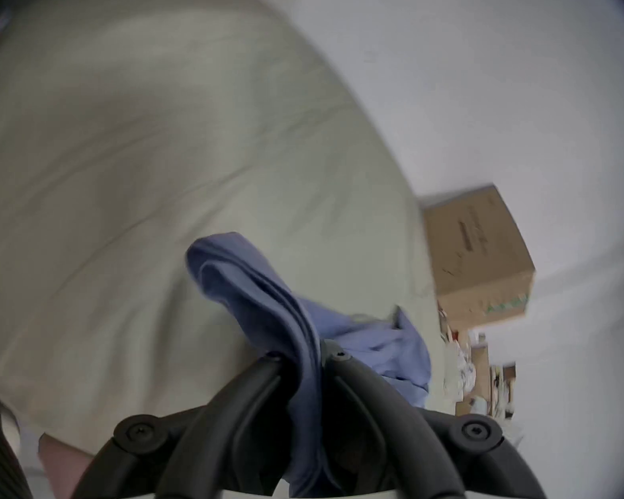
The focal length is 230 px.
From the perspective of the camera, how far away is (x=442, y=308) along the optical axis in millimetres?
996

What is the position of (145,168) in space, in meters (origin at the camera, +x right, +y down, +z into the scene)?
(-0.142, -0.070, 0.152)

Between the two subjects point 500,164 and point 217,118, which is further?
point 500,164

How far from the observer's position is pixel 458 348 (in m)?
0.876

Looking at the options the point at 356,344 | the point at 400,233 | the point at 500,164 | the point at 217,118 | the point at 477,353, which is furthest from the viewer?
the point at 477,353

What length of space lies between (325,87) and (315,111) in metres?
0.230

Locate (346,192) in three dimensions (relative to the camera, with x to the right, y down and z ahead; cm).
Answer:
(6.8, -11.3, 44.0)

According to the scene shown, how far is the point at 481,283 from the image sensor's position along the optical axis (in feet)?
2.656

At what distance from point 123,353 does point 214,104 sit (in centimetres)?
27.9

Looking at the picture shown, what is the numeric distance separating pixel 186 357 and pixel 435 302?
3.215 ft

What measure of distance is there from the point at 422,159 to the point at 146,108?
1205mm

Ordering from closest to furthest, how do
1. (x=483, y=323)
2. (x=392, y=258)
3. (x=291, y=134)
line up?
(x=291, y=134) < (x=392, y=258) < (x=483, y=323)

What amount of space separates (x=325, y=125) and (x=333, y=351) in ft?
1.660

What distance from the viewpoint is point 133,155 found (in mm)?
143

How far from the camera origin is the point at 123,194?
0.134m

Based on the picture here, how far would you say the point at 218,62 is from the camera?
0.248m

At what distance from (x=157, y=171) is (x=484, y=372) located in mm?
2211

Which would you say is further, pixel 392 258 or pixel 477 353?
pixel 477 353

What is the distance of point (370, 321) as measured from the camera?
0.370 meters

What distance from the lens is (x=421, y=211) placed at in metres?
1.251

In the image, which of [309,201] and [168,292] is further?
[309,201]

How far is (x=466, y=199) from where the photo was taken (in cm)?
111.3

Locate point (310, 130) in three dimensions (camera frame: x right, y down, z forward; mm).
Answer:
(-2, -230, 401)
